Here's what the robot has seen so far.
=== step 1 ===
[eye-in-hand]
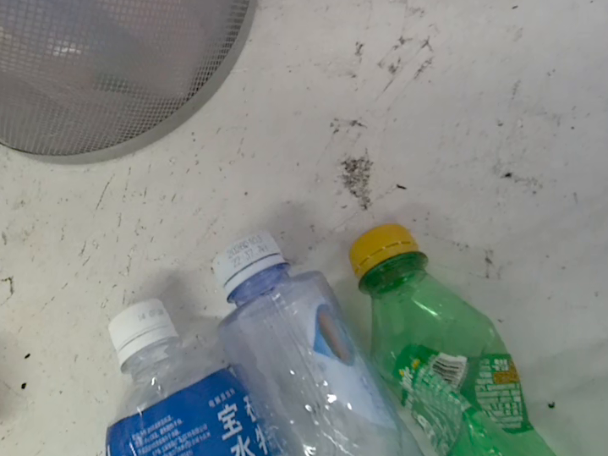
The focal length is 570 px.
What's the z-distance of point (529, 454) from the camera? 8.9in
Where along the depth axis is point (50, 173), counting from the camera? 12.7in
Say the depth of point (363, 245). 11.0in
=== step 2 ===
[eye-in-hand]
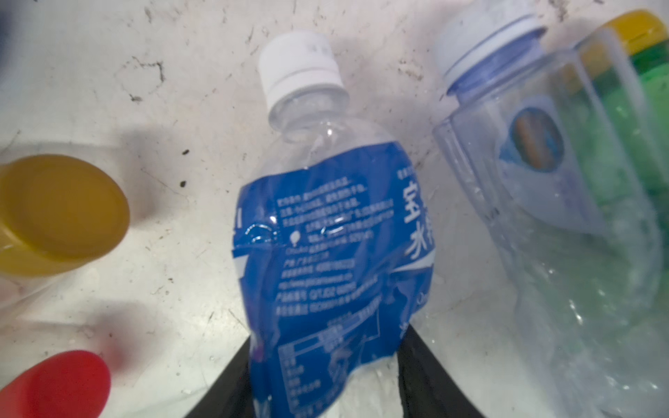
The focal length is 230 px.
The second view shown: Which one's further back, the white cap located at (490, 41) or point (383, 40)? Point (383, 40)
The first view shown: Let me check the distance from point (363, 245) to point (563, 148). 4.4in
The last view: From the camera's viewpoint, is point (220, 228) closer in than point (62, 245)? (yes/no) No
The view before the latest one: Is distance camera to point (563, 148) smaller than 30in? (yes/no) Yes
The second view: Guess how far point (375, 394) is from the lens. 4.6in
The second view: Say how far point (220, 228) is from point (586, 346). 5.7in
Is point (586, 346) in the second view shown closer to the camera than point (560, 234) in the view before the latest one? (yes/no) Yes
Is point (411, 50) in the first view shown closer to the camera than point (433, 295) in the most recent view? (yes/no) No
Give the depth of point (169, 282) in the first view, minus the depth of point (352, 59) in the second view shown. 7.3in
